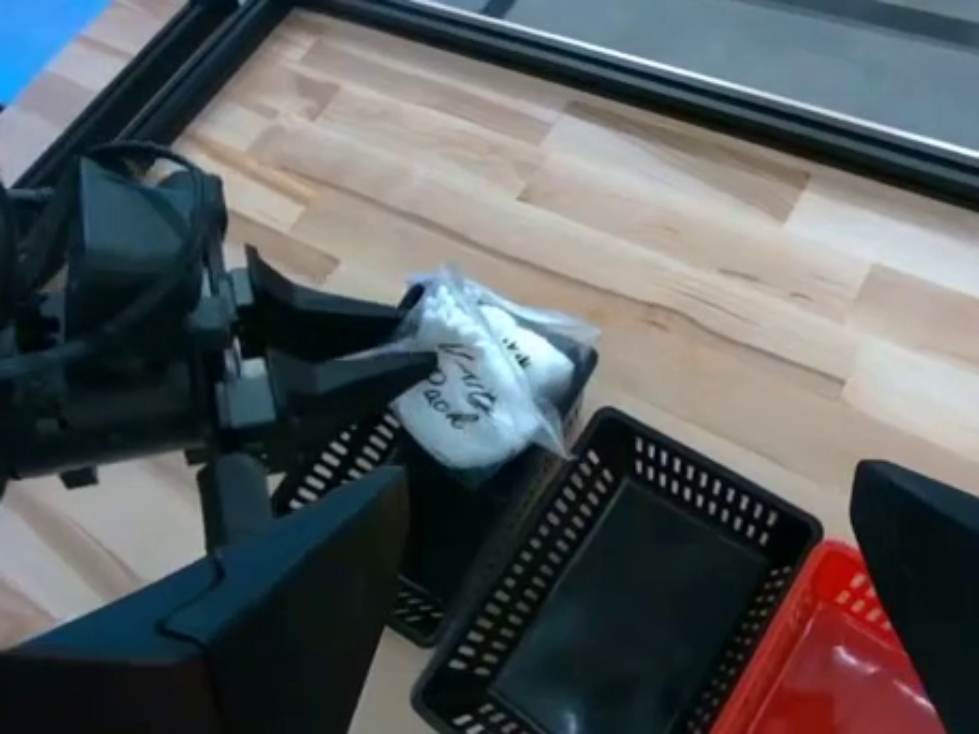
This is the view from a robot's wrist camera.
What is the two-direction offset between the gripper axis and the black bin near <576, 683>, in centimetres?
You'd move 1.3 centimetres left and 19.1 centimetres down.

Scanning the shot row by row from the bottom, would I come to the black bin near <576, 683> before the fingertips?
Yes.

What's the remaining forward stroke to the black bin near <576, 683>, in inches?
6.3 inches from the fingertips.

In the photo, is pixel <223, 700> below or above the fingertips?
In the photo, pixel <223, 700> is below the fingertips.

